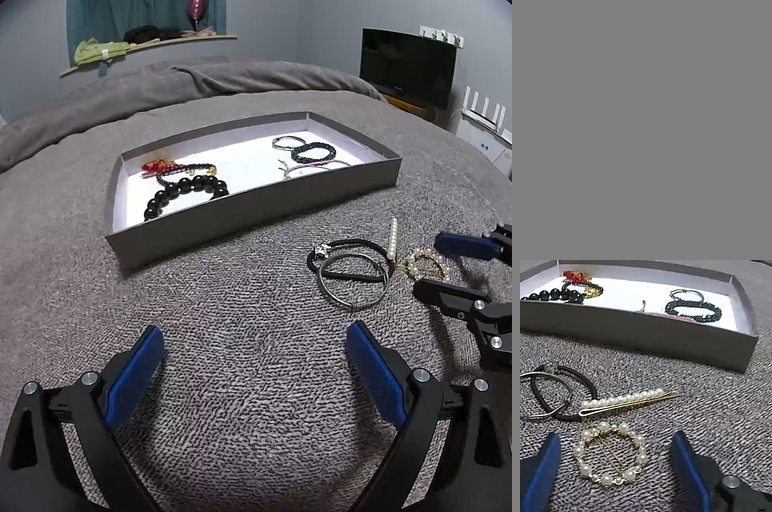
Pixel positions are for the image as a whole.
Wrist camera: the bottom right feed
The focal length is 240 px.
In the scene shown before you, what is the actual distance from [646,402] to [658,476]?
0.052m

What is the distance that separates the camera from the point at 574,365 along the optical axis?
0.179 meters

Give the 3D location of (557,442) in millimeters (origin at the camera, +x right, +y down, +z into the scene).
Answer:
(-43, 29, 109)

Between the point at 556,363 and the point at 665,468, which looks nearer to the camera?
the point at 665,468

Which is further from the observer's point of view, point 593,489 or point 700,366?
point 700,366

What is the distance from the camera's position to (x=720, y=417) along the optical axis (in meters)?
0.150

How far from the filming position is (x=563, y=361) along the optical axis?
7.13 inches

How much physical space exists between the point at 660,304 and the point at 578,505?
244mm

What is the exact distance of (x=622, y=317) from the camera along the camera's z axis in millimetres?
184

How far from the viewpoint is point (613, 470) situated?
11.8cm

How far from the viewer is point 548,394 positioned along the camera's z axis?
0.500 feet

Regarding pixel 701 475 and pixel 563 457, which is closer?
pixel 701 475

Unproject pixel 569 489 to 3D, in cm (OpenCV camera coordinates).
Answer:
(-3.8, 5.4, 10.8)

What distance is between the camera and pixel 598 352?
19.3 centimetres

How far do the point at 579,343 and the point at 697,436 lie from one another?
13.1 centimetres

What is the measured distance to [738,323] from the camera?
24.9 centimetres

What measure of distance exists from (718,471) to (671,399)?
0.078 m
